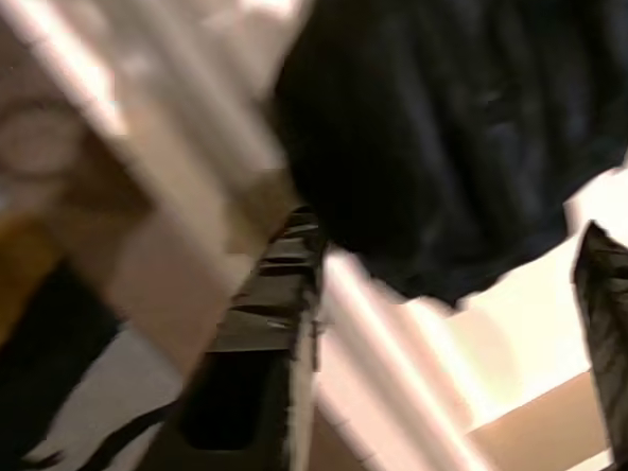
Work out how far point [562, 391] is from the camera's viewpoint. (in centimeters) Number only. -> 40.4
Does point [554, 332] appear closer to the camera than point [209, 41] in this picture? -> No
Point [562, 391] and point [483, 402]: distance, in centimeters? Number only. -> 4.9
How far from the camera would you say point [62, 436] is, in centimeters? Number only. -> 74.8
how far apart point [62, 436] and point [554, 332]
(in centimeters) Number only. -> 56.2
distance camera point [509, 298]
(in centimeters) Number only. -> 38.6
